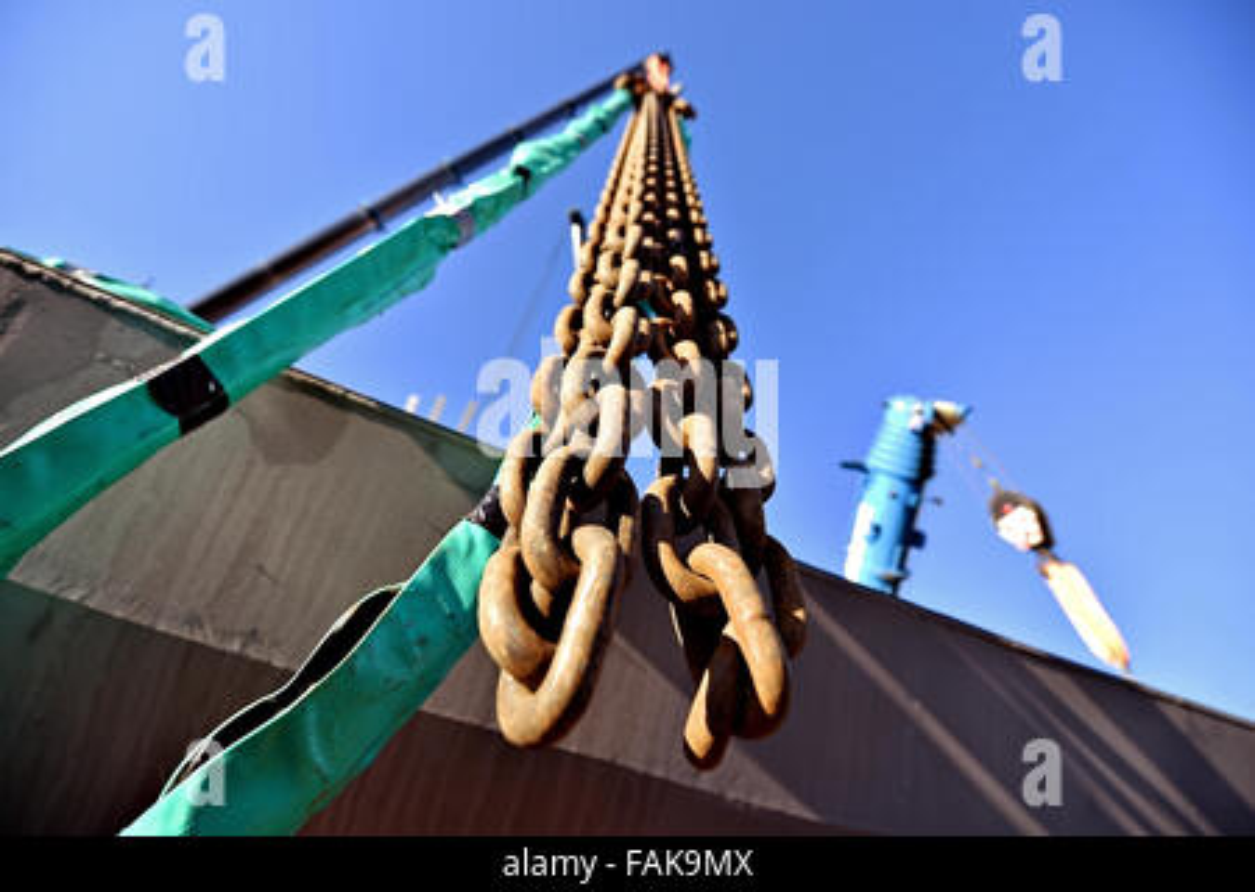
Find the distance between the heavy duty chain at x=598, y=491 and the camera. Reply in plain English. From where the picture was taken, the heavy duty chain at x=598, y=491 is about 187 cm away.
